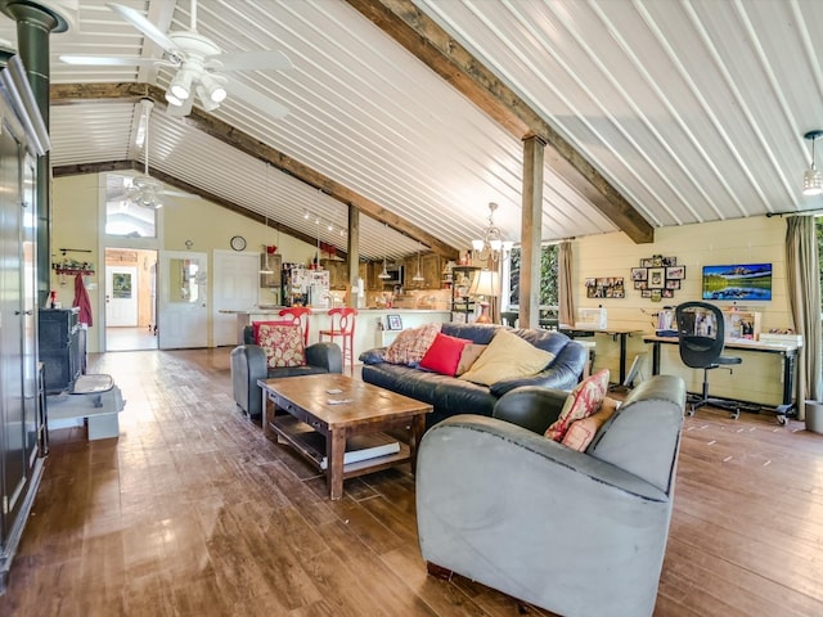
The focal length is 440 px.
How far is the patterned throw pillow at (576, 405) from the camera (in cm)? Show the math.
Endpoints: (545, 436), (609, 371)
True span ≈ 37.1 cm
Span in the image = √((609 − 545)² + (436 − 371)²) = 91 px
Distance from the camera = focal length × true span / span in the image = 440 × 37.1 / 91 = 179.4 cm
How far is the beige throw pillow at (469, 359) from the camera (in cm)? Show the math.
Endpoints: (480, 344), (456, 375)
True span ≈ 35.3 cm
Span in the image = √((480 − 456)² + (375 − 344)²) = 39 px
Distance from the camera = focal length × true span / span in the image = 440 × 35.3 / 39 = 398.3 cm
